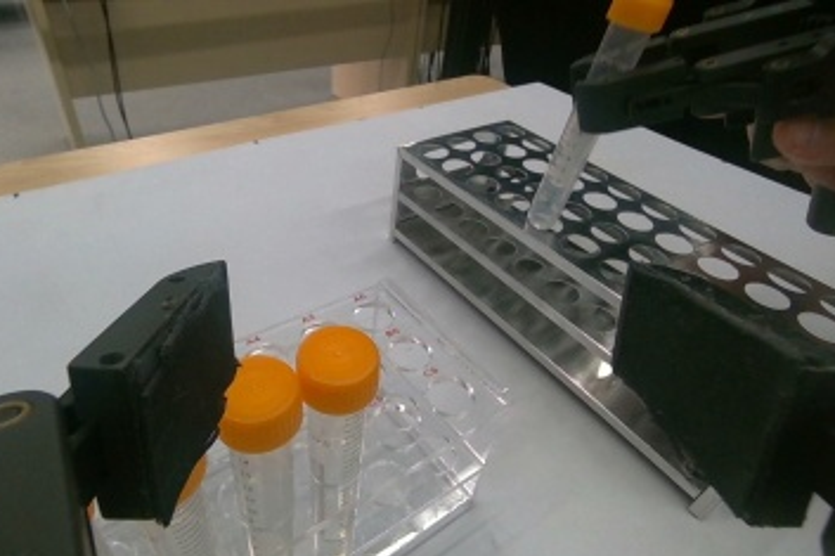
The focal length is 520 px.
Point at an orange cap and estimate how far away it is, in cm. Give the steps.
Pixel: (339, 351)
Edges: (338, 327), (338, 415)
Apparent size = 415 - 327 = 88 px
Real size ~ 2.2 cm
Distance from the camera = focal length * real size / apparent size = 520 * 2.2 / 88 = 13.0 cm
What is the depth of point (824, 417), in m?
0.063
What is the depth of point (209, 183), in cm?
42.3
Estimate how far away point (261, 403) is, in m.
0.114
